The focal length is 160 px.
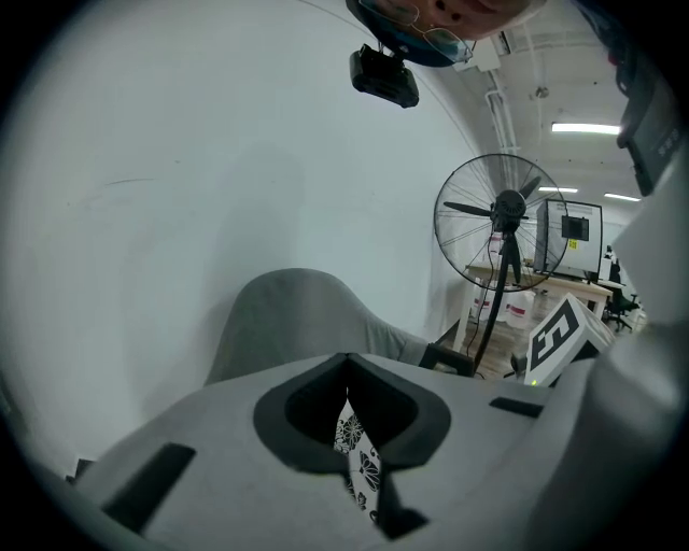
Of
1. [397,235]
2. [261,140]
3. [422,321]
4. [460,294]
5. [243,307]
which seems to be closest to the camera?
[243,307]

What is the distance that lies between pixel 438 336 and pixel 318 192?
1374 millimetres

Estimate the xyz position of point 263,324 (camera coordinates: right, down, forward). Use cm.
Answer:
(-16.2, 9.9, 29.7)

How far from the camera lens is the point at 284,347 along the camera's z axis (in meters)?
0.33

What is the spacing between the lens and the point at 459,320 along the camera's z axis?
151.8 centimetres

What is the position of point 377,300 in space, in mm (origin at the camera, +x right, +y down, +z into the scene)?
(135, 108, 659)

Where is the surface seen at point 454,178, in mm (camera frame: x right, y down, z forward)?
(658, -579, 776)

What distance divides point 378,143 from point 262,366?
81.7 cm

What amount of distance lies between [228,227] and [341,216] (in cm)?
32.1

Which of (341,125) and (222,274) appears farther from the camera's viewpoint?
(341,125)

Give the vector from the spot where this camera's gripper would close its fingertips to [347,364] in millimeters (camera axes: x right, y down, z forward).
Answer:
(-6, 4, -14)

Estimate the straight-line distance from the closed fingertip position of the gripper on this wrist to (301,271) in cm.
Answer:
29.9

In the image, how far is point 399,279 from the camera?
73.6 cm

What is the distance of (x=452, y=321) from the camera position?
137.6cm

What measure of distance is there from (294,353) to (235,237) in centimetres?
30.1

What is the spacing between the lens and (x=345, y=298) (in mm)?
414

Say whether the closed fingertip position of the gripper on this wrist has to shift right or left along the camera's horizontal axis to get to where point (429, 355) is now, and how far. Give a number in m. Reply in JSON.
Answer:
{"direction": "right", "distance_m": 0.195}

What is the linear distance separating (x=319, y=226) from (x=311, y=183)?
0.13 meters

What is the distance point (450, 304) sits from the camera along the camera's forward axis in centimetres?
125.4

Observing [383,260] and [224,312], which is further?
[383,260]

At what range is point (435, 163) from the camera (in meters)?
0.84

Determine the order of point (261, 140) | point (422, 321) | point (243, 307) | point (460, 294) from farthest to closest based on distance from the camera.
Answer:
point (460, 294) → point (422, 321) → point (261, 140) → point (243, 307)

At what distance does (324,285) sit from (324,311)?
0.209 feet

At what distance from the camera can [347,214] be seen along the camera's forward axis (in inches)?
20.01

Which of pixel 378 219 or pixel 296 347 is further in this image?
pixel 378 219

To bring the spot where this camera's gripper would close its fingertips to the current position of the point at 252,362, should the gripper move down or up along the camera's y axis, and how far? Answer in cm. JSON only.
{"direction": "down", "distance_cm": 11.1}

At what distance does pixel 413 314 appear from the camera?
0.87 m
